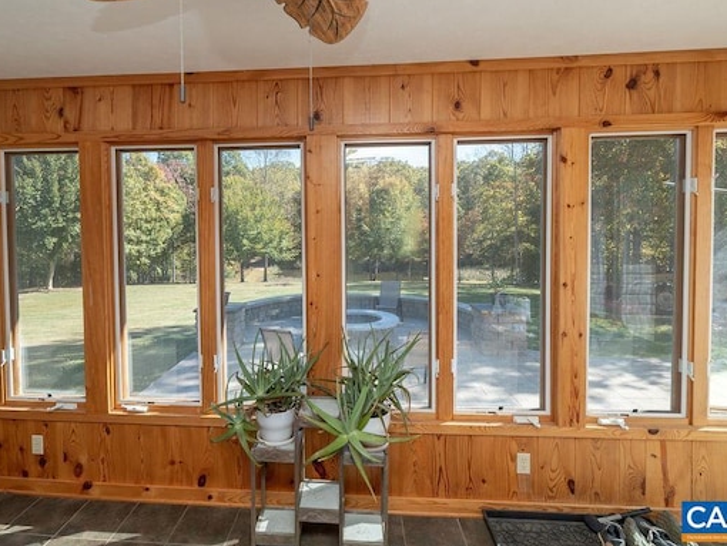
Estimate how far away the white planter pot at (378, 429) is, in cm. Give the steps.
Edges: (378, 414), (373, 453)
Actual size ≈ 17.9 cm
Size in the image = √((378 - 373)² + (453 - 414)²) = 39 px
Focal length ≈ 420 px
Distance from the camera = focal length · actual size / size in the image = 420 · 17.9 / 39 = 192.8 cm
